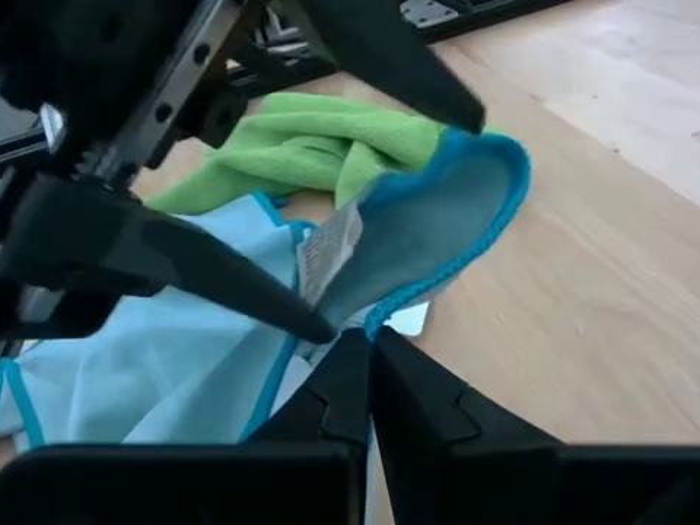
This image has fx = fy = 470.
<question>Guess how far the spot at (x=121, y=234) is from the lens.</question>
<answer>It's about 0.118 meters away.</answer>
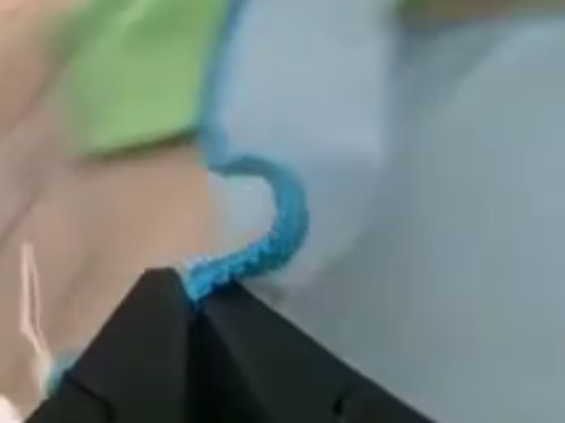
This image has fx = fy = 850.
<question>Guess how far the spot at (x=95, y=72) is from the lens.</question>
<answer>It's about 0.411 meters away.</answer>
